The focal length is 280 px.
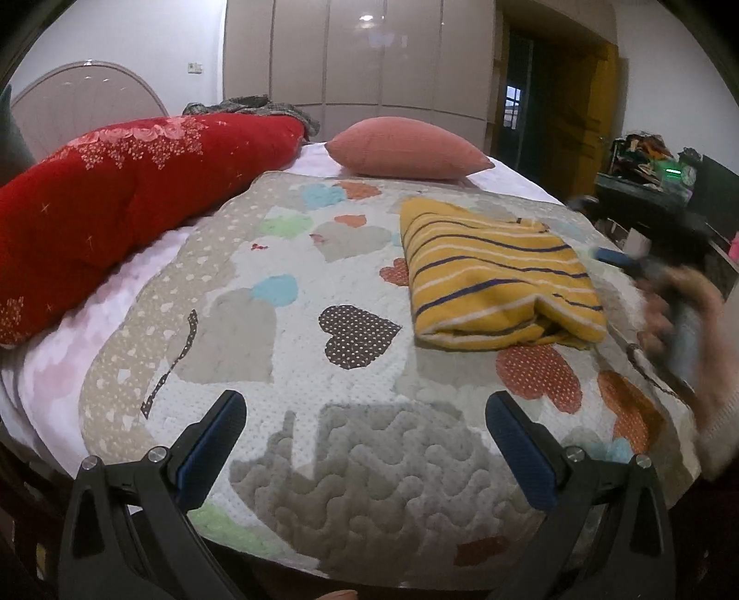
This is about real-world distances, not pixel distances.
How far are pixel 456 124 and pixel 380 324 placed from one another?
2.21m

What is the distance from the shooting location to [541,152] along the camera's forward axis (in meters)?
2.51

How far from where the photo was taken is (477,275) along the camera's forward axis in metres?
0.21

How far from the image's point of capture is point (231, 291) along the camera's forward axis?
0.28 metres

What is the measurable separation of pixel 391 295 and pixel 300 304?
0.297 feet

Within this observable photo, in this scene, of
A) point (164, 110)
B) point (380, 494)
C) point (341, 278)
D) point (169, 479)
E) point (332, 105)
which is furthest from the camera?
point (332, 105)

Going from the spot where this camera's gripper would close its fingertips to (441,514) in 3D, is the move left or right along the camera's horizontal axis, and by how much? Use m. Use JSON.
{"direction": "right", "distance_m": 0.044}

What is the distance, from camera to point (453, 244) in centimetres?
25.2

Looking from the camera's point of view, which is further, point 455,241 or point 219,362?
point 455,241

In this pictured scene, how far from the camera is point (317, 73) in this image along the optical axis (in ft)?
5.07

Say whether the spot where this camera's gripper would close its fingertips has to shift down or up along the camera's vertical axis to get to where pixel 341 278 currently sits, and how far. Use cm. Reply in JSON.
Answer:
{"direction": "up", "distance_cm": 6.6}

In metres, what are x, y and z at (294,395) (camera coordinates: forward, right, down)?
(0.185, -0.050, 0.061)

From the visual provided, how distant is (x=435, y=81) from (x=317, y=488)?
2.35 m

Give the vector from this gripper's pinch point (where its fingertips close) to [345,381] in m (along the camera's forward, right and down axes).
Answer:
(0.068, -0.015, 0.018)

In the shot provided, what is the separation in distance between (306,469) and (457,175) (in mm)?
705

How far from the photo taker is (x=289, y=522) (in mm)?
122

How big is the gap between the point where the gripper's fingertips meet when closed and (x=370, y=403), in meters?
0.06

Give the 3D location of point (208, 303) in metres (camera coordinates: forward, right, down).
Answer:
(0.256, -0.159, -0.005)

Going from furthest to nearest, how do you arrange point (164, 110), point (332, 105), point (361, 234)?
point (332, 105)
point (164, 110)
point (361, 234)

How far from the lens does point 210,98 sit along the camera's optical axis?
1.46m

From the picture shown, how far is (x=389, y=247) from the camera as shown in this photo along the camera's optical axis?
1.204 ft

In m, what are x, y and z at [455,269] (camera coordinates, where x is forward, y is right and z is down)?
(0.226, 0.074, -0.032)

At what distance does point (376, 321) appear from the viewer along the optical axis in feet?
0.82

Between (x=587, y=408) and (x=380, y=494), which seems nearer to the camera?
(x=380, y=494)

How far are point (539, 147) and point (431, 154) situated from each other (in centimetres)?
307.7

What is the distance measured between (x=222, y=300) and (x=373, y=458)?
207mm

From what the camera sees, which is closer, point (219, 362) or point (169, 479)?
point (169, 479)
